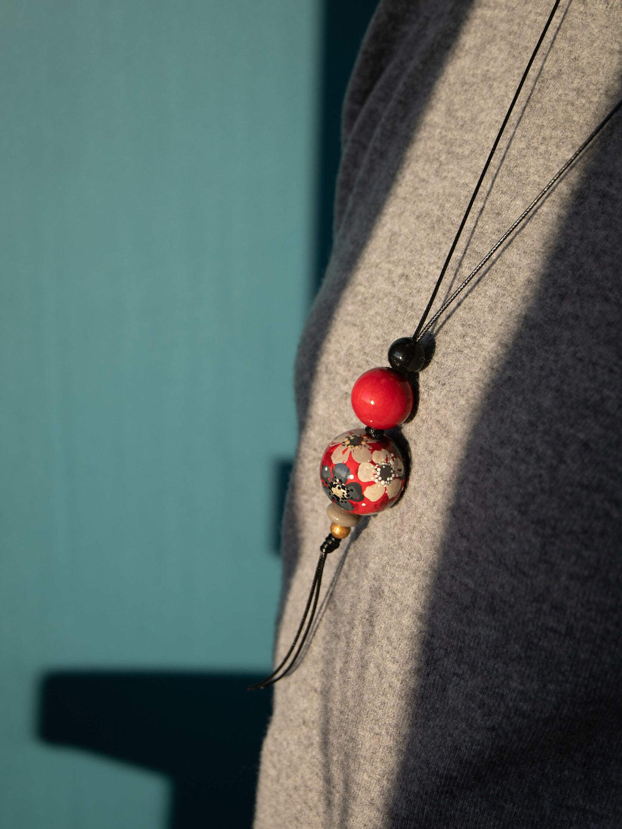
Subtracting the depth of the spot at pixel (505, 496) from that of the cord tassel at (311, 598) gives 5cm.
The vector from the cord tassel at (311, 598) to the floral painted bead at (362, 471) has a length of 5cm.
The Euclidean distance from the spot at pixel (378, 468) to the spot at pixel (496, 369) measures 4cm.
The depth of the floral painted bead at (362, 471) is 21cm.
